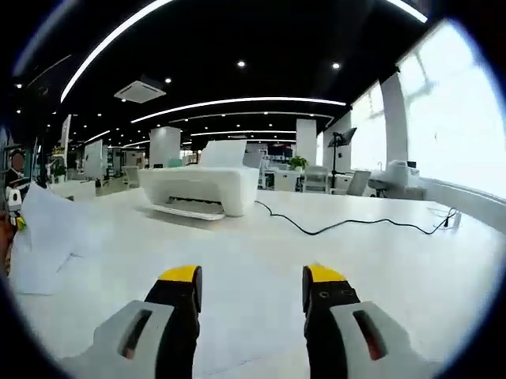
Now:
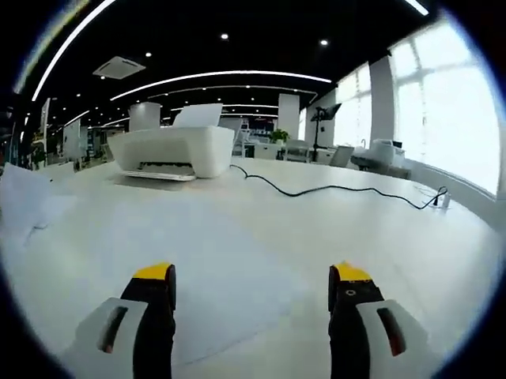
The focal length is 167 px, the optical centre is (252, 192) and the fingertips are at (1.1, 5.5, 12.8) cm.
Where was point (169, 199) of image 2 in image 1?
[203, 238]
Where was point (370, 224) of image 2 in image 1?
[379, 258]
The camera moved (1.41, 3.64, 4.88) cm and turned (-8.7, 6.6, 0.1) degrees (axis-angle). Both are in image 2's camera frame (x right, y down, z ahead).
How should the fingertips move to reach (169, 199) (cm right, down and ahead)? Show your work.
Match in image 1: (203, 238)
Lens distortion: too large to triangulate
Depth by eye ≈ 30.5 cm
Right of the camera ≈ -16.5 cm
Down from the camera ≈ 1.4 cm
From the fingertips = (right, down, depth) - fingertips = (-16.5, 1.4, 30.5) - (1.1, 5.5, 12.8) = (-17.6, -4.1, 17.7) cm
Would closing now pinch that exact spot? no
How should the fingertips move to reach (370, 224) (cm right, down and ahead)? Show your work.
Match in image 1: (379, 258)
Lens distortion: too large to triangulate
Depth by eye ≈ 23.7 cm
Right of the camera ≈ 20.9 cm
Down from the camera ≈ 5.7 cm
From the fingertips = (right, down, depth) - fingertips = (20.9, 5.7, 23.7) - (1.1, 5.5, 12.8) = (19.8, 0.2, 10.9) cm
Would closing now pinch that exact spot? no
